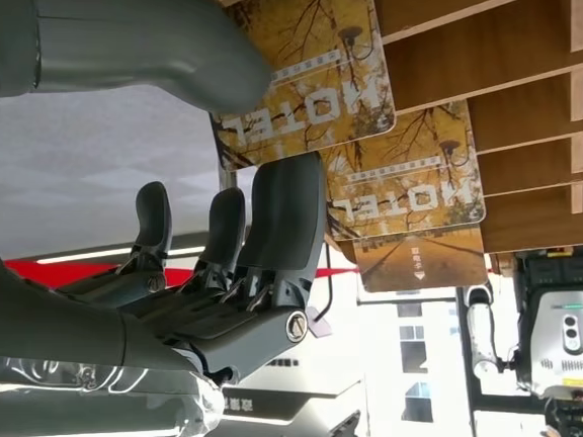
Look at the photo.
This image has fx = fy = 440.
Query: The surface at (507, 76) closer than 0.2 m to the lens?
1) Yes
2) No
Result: 1
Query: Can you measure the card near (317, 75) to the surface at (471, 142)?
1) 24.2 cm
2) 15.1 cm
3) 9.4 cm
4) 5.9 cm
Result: 4
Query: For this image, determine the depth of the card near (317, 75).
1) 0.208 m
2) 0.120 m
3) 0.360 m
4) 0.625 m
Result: 2
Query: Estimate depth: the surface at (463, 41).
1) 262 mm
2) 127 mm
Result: 2
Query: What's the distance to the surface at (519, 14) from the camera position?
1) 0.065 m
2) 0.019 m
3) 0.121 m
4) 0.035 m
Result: 3
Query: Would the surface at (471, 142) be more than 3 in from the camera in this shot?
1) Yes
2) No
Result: 1
